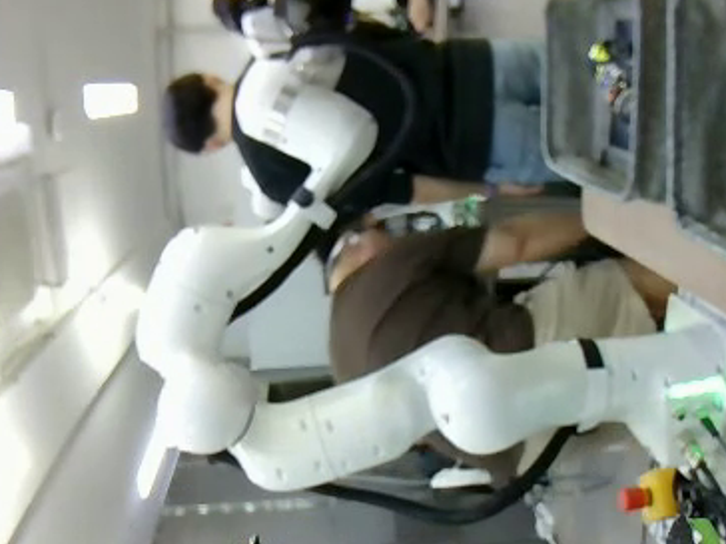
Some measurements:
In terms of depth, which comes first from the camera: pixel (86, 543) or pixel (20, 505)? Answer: pixel (20, 505)
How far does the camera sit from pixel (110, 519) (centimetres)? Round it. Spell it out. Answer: three hundred sixty centimetres
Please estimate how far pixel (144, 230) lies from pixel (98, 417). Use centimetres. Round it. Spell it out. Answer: one hundred sixty centimetres
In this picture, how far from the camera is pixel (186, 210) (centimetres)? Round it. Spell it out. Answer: five hundred seventy-seven centimetres
